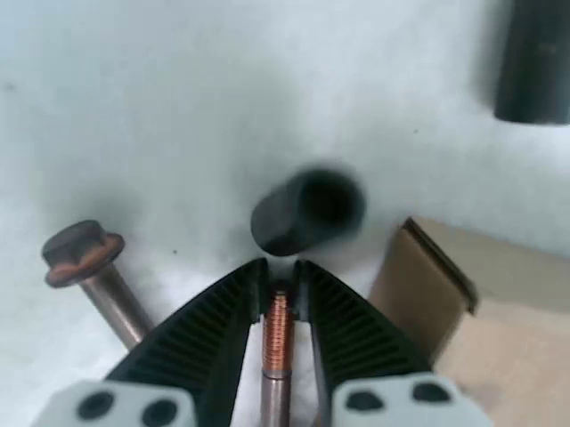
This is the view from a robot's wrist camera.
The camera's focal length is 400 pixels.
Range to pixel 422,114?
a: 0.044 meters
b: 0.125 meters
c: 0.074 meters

b

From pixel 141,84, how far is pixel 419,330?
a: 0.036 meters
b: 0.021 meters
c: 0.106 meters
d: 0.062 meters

c

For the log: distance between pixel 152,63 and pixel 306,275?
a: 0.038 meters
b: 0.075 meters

b

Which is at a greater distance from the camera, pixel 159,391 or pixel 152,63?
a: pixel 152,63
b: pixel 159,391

a

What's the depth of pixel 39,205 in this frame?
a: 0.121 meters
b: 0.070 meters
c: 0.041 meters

a

